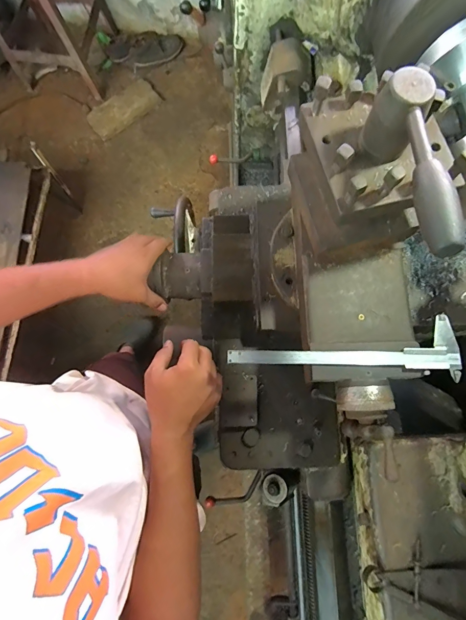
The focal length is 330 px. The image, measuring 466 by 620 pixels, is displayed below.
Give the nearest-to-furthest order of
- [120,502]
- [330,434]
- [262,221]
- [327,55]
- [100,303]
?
[120,502] < [330,434] < [262,221] < [327,55] < [100,303]

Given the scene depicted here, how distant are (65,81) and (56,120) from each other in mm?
310

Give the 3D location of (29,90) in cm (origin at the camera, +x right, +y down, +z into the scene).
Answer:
(-110.6, -120.2, 191.4)

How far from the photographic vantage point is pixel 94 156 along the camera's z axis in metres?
1.712

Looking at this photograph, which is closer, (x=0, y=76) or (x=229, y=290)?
(x=229, y=290)

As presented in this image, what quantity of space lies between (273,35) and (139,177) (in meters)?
1.103

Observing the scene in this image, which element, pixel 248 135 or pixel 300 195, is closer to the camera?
pixel 300 195

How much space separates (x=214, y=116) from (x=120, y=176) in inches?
22.88

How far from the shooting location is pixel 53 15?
5.003ft

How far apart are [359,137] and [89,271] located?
0.366 m

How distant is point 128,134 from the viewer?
176.7cm

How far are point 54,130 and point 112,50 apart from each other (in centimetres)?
55.5

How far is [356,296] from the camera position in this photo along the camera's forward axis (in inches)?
16.79

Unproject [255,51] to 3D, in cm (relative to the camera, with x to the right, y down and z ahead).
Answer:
(5.3, -58.1, 76.1)

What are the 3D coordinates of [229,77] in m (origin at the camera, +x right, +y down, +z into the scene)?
(-0.006, -0.608, 0.886)

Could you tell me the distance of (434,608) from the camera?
0.393 m

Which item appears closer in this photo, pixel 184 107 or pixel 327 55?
pixel 327 55

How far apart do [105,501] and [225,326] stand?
0.958ft

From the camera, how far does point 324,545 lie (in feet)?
1.608

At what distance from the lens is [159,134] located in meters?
1.770

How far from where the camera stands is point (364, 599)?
0.477 m

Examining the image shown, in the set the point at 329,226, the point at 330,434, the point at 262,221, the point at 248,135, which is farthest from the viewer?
the point at 248,135

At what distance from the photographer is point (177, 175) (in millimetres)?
1688
